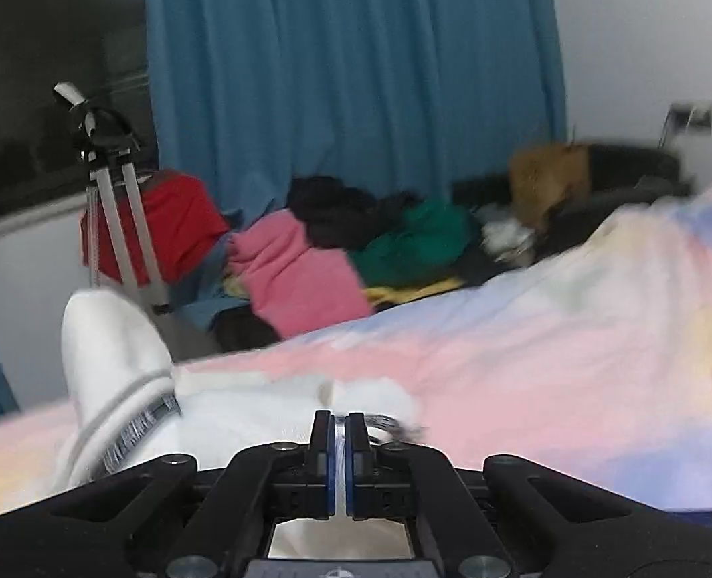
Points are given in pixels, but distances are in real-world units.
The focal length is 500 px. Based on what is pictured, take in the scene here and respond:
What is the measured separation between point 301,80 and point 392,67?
316 millimetres

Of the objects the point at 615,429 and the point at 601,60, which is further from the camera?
the point at 601,60

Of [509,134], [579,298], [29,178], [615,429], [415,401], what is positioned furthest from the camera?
[509,134]

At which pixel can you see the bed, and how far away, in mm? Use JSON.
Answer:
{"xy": [603, 334], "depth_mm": 564}

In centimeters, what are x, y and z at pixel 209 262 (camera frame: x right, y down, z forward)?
(-42.6, -7.8, 141.3)

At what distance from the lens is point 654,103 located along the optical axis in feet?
4.670

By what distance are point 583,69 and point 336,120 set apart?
0.992m

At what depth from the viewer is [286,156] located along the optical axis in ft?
5.179

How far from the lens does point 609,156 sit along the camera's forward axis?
4.953ft

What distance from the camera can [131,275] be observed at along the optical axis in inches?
43.06

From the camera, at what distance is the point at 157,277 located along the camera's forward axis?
49.60 inches

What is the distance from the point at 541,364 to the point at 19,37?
1.903 metres

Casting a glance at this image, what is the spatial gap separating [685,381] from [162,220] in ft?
3.952

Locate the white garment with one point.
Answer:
(229,414)

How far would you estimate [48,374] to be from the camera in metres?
1.574

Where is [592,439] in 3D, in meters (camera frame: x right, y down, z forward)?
(0.216, 0.134, 0.404)

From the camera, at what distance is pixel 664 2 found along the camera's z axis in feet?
3.999

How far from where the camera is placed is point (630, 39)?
141.4cm
